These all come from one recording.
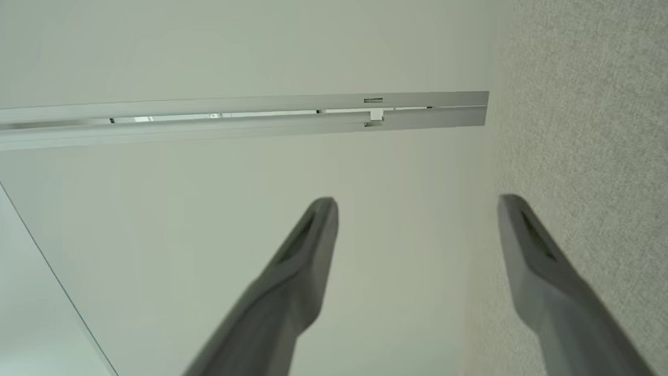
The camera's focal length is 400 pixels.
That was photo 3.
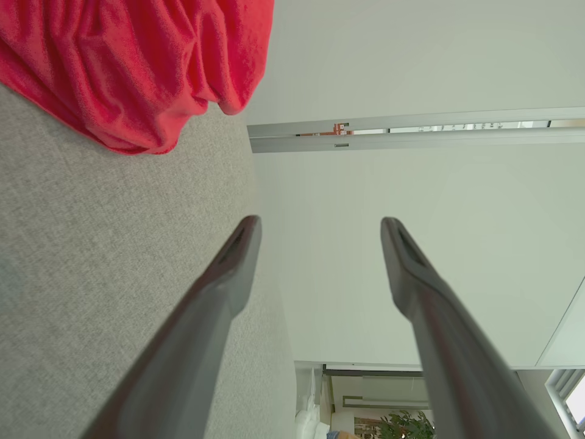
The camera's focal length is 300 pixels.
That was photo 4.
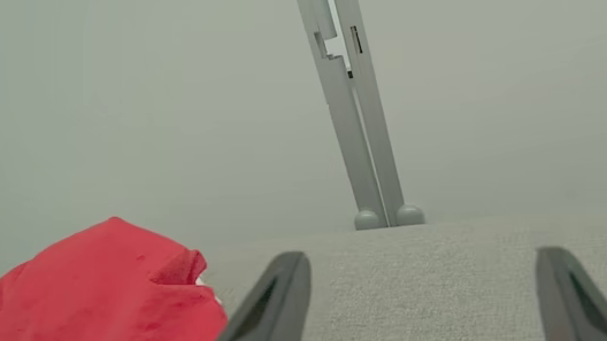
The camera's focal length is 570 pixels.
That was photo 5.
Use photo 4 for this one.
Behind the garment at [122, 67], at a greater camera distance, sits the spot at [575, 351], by 34.6in.
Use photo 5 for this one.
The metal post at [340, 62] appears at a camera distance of 31.0in.
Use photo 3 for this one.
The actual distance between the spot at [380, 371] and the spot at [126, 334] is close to 28.2in.
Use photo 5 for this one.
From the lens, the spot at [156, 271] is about 12.9in away.
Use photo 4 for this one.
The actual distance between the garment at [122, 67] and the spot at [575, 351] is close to 59.9in.
